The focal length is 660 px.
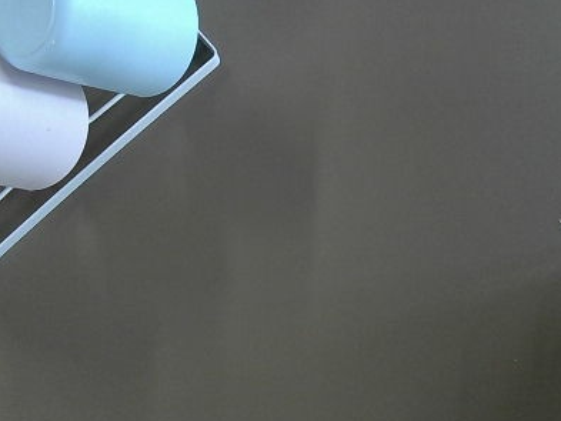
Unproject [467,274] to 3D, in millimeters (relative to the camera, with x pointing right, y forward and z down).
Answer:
(118, 422, 41)

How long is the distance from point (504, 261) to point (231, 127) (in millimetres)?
196

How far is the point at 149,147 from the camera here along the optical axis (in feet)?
1.46

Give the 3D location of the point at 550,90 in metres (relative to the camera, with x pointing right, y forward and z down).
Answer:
(0.176, 0.435, -0.078)

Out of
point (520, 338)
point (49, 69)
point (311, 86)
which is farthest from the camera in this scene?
point (311, 86)

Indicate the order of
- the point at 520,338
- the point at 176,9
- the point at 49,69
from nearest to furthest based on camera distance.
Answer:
1. the point at 49,69
2. the point at 176,9
3. the point at 520,338

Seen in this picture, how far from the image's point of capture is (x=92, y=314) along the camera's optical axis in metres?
0.43

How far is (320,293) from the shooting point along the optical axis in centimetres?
42.6

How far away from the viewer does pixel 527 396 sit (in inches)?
16.14

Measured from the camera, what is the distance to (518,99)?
43.5 cm

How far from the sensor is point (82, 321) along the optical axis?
43.3 cm

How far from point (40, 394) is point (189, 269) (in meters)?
0.12

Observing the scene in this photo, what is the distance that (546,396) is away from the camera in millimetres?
409

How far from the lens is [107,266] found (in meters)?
0.44

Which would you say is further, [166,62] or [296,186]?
[296,186]

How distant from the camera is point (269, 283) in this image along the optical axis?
1.407 feet

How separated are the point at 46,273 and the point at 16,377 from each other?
6.9cm

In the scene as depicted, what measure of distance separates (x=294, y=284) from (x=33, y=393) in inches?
7.19

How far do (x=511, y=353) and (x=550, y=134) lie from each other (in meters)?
0.14

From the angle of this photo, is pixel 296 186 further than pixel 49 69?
Yes

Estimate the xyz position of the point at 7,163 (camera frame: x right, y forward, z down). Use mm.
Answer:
(-134, 326, -23)

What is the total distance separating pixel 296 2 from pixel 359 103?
0.274ft

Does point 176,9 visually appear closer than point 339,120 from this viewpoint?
Yes
